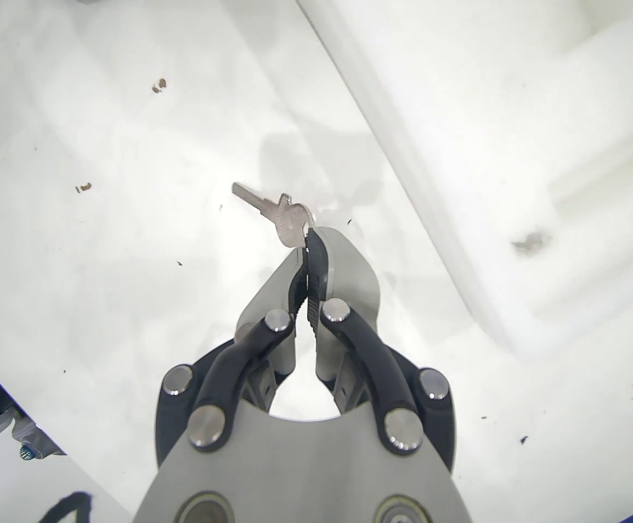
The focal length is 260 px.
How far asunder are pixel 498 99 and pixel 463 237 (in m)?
0.06

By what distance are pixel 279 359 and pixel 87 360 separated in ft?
0.68

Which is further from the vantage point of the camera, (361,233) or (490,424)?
(490,424)

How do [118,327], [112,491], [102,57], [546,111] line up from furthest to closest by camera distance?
[112,491] > [118,327] > [102,57] > [546,111]

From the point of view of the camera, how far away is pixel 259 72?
134 mm

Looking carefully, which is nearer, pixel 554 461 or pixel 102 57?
pixel 102 57

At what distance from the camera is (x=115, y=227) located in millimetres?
165

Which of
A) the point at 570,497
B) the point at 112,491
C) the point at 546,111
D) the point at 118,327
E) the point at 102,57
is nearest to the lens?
the point at 546,111

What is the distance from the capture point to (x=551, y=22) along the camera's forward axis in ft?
0.32

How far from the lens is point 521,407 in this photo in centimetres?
18.8

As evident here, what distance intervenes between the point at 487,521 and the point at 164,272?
0.35 metres

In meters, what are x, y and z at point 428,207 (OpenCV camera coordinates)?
(0.055, -0.026, 0.127)

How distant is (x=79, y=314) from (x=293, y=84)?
8.58 inches

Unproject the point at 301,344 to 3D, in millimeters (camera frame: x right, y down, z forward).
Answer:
(-11, 57, 182)

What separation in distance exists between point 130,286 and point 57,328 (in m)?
0.08

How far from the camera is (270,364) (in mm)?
82

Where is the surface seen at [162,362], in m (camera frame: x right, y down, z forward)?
(-0.115, 0.075, 0.193)

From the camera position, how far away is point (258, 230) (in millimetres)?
160

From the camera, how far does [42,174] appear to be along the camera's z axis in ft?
0.52

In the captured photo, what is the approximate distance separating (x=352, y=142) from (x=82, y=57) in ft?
0.55

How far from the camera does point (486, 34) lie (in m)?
0.10

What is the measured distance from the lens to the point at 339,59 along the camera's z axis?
0.12m

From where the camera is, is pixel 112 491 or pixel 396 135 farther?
pixel 112 491
